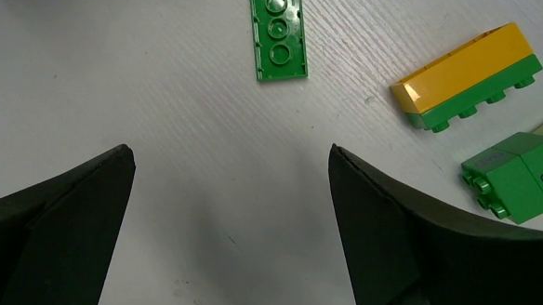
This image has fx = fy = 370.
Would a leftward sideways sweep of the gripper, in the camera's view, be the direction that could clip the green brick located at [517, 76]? No
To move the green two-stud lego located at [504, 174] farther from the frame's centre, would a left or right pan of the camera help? Left
